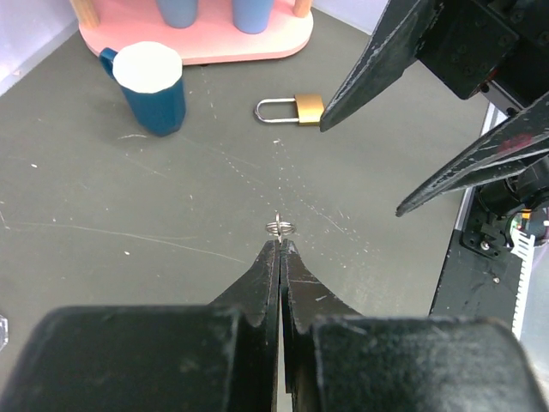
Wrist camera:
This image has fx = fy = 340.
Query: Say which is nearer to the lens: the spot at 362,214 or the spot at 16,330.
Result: The spot at 16,330
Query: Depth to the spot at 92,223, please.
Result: About 44.5 cm
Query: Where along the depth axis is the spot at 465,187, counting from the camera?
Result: About 17.8 cm
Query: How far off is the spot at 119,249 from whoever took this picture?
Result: About 43.8 cm
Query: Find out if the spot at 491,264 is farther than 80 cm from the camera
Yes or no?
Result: No
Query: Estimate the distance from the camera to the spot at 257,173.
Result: About 51.0 cm
